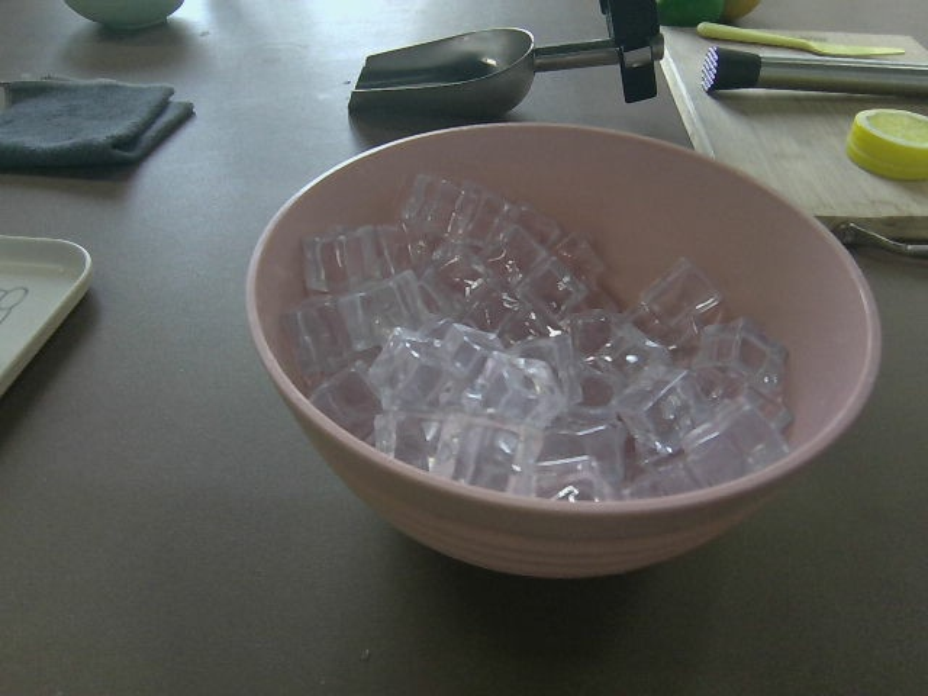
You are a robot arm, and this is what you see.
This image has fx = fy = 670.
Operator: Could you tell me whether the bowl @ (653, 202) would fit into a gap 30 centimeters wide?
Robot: Yes.
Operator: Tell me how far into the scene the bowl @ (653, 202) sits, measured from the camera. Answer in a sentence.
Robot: The depth is 29.1 centimeters.
